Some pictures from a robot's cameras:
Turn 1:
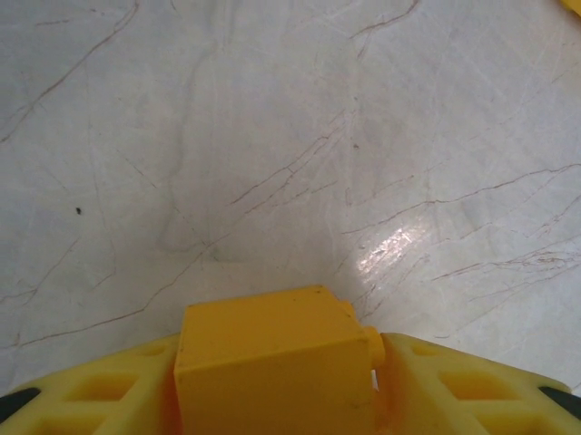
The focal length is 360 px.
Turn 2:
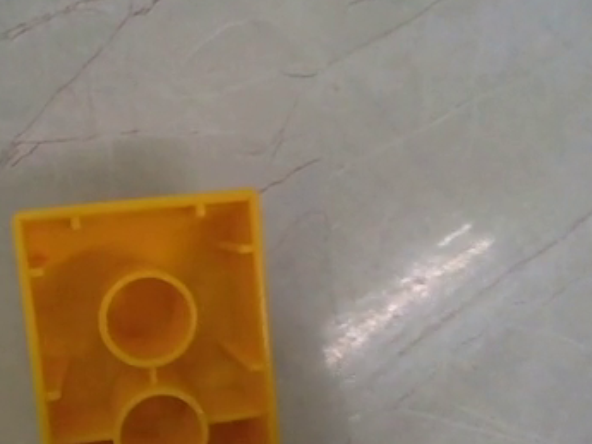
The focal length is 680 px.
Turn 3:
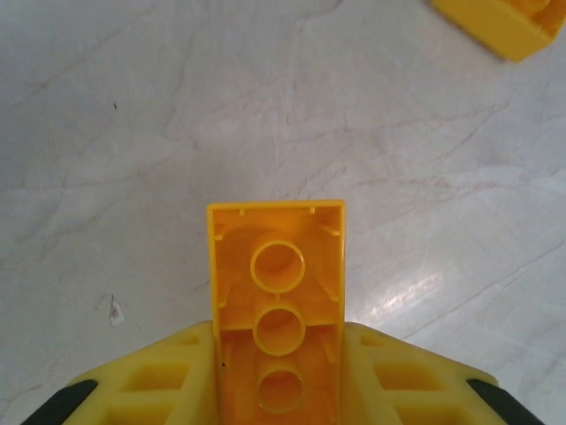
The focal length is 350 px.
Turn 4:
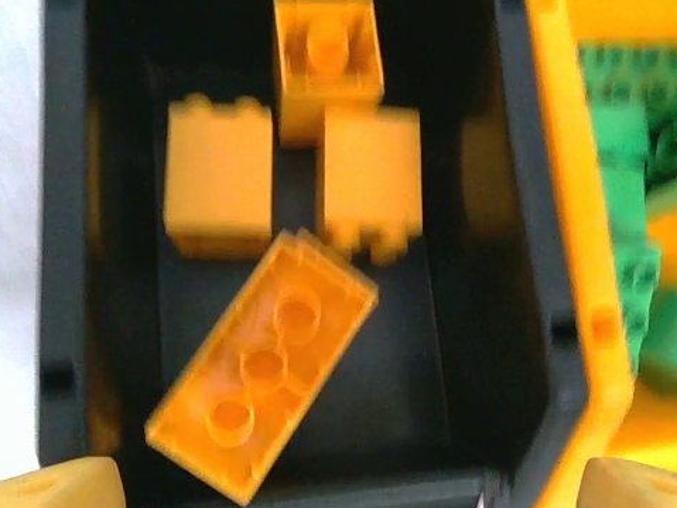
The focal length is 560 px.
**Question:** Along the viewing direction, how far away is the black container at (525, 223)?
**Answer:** 0.134 metres.

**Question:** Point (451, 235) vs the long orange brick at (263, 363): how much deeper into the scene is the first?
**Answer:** 0.032 metres, approximately.

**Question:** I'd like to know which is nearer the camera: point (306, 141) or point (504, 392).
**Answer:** Closer: point (504, 392)

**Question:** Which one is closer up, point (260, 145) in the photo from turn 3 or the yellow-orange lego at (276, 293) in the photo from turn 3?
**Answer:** That's the yellow-orange lego at (276, 293) in the photo from turn 3.

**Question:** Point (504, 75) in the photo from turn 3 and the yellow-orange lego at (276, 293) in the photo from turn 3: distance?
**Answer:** ~0.154 metres

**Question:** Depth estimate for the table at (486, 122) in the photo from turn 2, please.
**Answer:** Its depth is about 0.125 metres.

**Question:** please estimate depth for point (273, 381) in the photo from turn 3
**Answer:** It's roughly 0.085 metres from the lens.

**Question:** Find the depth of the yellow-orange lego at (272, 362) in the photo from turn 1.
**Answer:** Estimated at 0.070 metres.

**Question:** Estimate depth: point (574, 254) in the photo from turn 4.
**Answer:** Point (574, 254) in the photo from turn 4 sits about 0.132 metres away.

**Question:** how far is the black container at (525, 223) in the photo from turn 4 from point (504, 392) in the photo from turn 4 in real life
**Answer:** Approximately 0.048 metres.

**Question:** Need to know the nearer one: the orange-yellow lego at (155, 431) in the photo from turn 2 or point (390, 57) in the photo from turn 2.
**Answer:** It's the orange-yellow lego at (155, 431) in the photo from turn 2.

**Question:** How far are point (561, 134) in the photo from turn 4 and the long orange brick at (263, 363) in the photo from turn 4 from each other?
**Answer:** Looks like 0.098 metres.

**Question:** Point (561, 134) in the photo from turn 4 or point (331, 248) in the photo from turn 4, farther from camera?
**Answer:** point (331, 248) in the photo from turn 4

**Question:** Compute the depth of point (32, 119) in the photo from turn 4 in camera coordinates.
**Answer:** Its depth is about 0.202 metres.

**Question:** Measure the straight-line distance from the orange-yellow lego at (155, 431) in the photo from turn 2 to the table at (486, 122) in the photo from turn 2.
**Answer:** Looks like 0.078 metres.

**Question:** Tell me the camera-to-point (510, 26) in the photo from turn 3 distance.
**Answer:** I'd estimate 0.139 metres.

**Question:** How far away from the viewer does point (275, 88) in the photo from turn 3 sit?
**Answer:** It's roughly 0.145 metres from the lens.

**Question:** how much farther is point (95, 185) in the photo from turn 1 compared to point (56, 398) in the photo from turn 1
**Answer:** Estimated 0.026 metres.

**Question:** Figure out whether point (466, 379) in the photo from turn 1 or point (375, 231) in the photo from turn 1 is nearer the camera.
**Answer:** The nearer one is point (466, 379) in the photo from turn 1.

